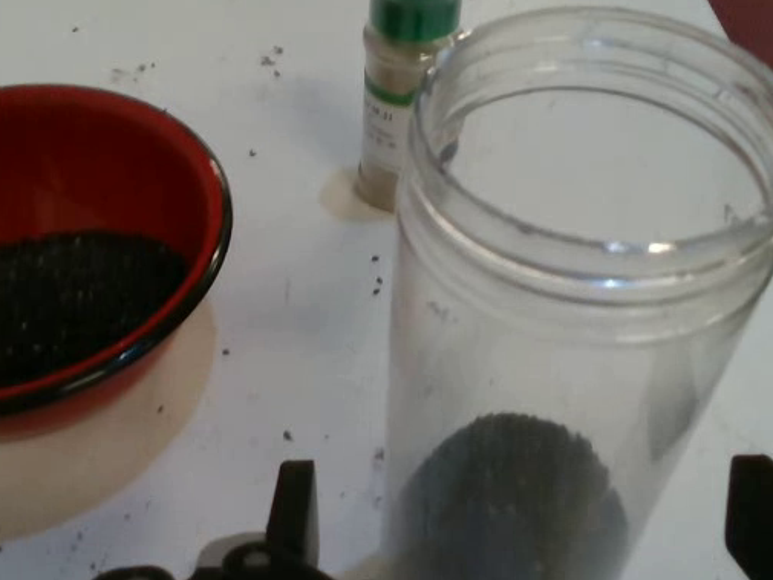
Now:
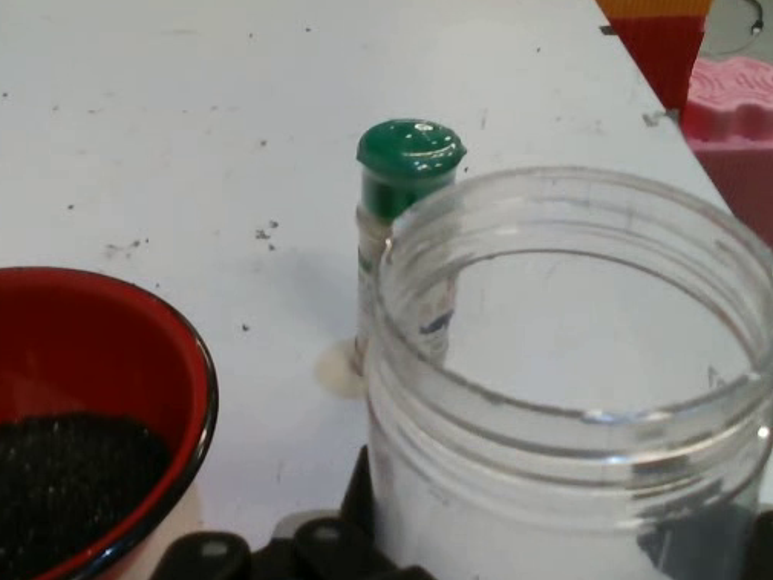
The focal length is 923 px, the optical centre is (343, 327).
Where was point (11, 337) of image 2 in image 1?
[30, 155]
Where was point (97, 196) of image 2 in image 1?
[101, 18]
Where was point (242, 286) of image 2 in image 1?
[249, 113]
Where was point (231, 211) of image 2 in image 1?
[236, 37]
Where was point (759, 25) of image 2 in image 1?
out of view
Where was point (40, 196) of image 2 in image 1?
[44, 17]
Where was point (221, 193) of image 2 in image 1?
[225, 18]
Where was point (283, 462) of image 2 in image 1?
[292, 280]
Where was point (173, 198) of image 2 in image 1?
[178, 21]
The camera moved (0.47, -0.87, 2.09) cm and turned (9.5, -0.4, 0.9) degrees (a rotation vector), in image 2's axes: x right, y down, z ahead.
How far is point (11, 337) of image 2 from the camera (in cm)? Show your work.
Match in image 1: (30, 155)
Lens distortion: small
Without the rotation = (30, 155) rotated by (-9.5, 0.4, -0.9) degrees = (41, 315)
Disparity in x = 41 - 11 = 30 px
Pixels from centre = 41 - 343 = -302 px
Depth = (focal length · move right - pixels from centre · move ahead) / disparity = (923 · 0.47 - (-302) · 2.09) / 30 = (433.81 - (-631.18)) / 30 = 1064.99 / 30 = 35.5 cm
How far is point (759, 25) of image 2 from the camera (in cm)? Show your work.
Match in image 1: out of view, so can't triangulate
Estimated depth ≈ 200.7 cm
